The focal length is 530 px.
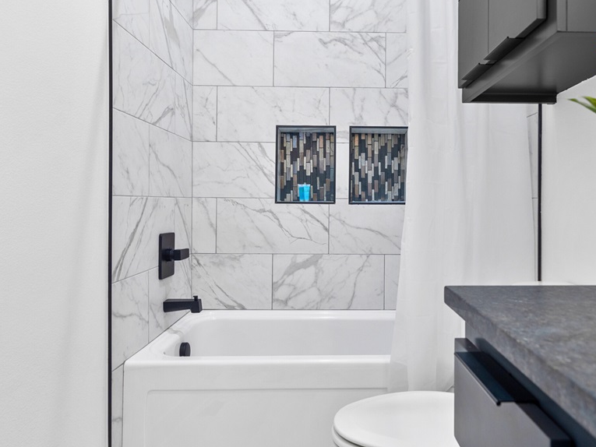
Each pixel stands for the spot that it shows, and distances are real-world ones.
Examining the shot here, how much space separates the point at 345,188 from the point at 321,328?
2.42 ft

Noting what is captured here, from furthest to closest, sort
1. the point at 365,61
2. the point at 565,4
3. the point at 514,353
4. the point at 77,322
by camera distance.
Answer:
the point at 365,61 → the point at 77,322 → the point at 565,4 → the point at 514,353

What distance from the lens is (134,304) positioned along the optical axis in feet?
6.72

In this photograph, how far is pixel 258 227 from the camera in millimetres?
2839

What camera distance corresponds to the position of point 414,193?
1.83m

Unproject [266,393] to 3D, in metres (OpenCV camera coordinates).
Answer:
(-0.11, 0.61, 1.94)

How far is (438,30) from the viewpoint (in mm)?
1844

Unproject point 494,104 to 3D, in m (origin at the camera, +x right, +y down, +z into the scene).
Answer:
(0.71, -0.43, 1.84)

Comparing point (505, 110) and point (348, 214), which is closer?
point (505, 110)

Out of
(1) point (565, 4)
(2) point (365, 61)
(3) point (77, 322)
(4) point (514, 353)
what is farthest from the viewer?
(2) point (365, 61)

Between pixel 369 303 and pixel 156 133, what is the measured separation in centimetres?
136

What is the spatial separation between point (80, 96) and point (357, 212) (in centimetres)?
155

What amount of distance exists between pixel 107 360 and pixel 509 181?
1505mm

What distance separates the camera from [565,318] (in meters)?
0.60

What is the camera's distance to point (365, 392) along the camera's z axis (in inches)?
76.1

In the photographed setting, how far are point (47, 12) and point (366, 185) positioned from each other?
5.92 ft

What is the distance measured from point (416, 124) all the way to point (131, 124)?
1.05 metres

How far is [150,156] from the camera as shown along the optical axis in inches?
87.6

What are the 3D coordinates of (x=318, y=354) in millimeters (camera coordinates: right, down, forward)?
(109, 670, 2720)

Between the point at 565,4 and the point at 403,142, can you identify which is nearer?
the point at 565,4

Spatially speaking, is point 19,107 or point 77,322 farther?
point 77,322

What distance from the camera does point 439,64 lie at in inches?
72.6

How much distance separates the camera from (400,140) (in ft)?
9.43
